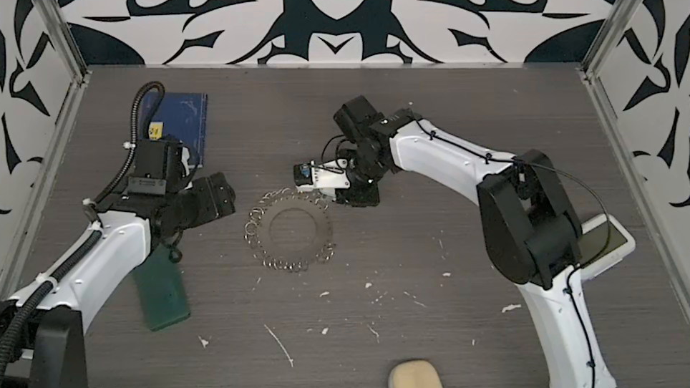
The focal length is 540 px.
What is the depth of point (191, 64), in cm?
124.2
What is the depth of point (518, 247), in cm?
58.2
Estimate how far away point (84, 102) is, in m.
1.201
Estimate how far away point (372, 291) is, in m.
0.905
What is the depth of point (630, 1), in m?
1.110
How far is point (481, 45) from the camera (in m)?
1.237
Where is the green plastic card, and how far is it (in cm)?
(160, 280), 90.1 cm
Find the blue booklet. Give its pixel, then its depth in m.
(182, 113), 1.127 m
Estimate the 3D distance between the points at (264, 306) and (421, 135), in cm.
40.4
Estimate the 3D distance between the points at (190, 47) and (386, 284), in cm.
67.4
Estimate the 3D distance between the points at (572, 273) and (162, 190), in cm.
49.9
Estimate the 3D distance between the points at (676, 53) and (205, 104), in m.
0.919
